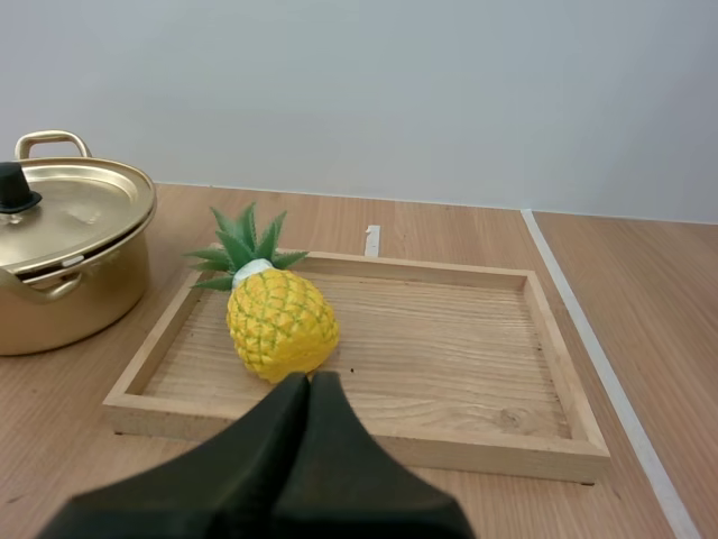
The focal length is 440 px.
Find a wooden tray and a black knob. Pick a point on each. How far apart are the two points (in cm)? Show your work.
Wooden tray: at (452, 362), depth ~ 28.3 cm
Black knob: at (18, 199), depth ~ 27.7 cm
Gap across the image ~ 29.9 cm
Depth gap = 28.3 - 27.7 = 0.6 cm
Distance = sqrt(gap across the image**2 + depth gap**2) = sqrt(29.9**2 + 0.6**2) = 29.9 cm
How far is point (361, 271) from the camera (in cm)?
34.8
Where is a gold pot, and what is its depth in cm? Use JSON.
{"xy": [73, 249], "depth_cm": 24.8}
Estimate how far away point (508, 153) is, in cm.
44.4
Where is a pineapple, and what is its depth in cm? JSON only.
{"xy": [283, 326], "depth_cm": 22.8}
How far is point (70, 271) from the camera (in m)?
0.246
